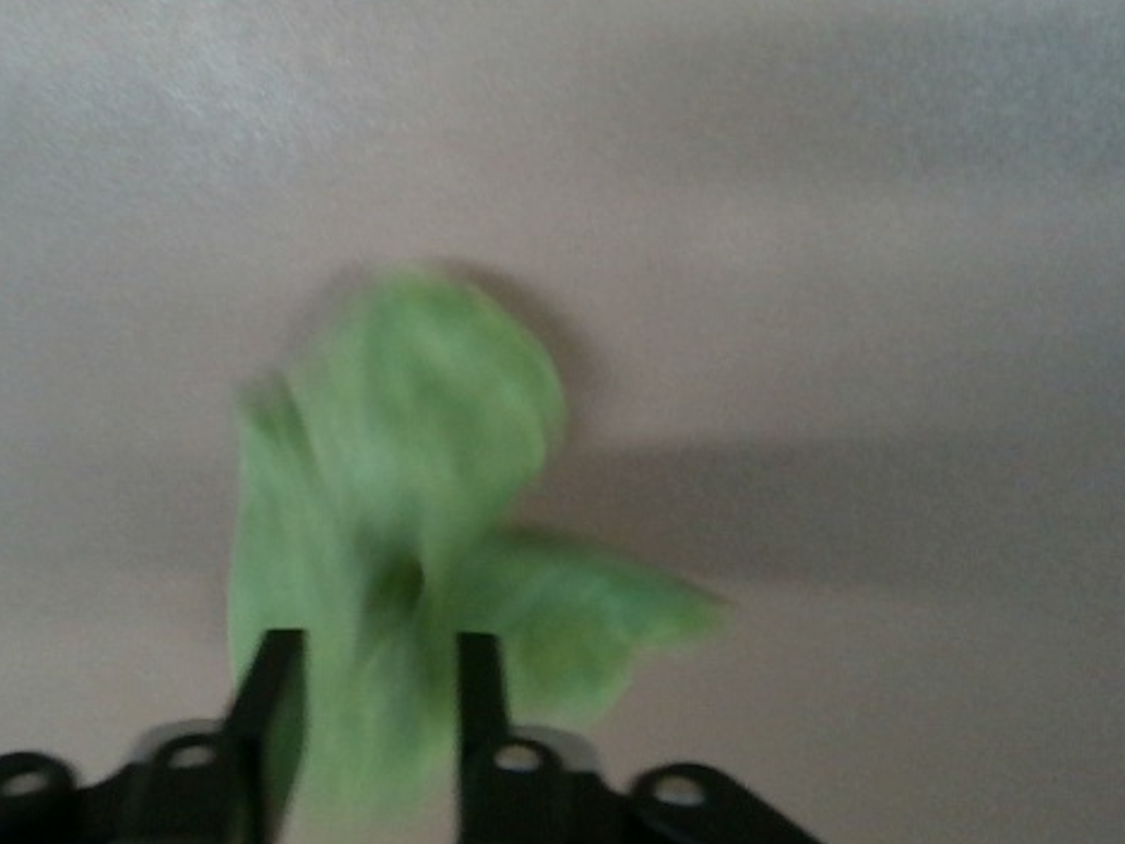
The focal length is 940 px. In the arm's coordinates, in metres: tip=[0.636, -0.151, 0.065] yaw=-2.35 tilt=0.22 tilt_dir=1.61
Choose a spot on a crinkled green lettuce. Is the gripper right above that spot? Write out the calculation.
Crinkled green lettuce: pixel (402, 472)
Going straight down, the gripper lands at: (420, 586)
Error right in the image ≈ -0.003 m
Error up in the image ≈ 0.026 m
Image right, in the arm's axes = (cos(yaw), sin(yaw)) = (cos(-2.35), sin(-2.35)) = (-0.703, -0.711)
Image up, in the arm's axes = (-sin(yaw), cos(yaw)) = (0.711, -0.703)
Move = error right × image right + error up × image up = -0.003 × (-0.703, -0.711) + 0.026 × (0.711, -0.703) = (0.021, -0.016) m
Goal = tip + move = (0.636, -0.151) + (0.021, -0.016) = (0.657, -0.167) m
Length of the move = √(0.021² + (-0.016)²) = 0.026 m
Lined up (within 0.02 m)? 0.026 ≥ 0.02, so no
